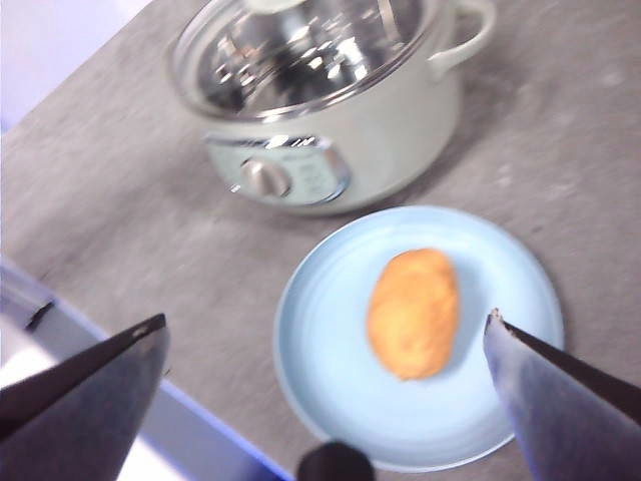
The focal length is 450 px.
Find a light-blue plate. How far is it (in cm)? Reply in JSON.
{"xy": [442, 421], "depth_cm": 30.0}
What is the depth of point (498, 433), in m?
0.28
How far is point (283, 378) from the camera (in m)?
0.33
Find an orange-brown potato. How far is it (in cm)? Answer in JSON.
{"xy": [413, 318], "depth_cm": 28.9}
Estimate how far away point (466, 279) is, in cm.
34.9
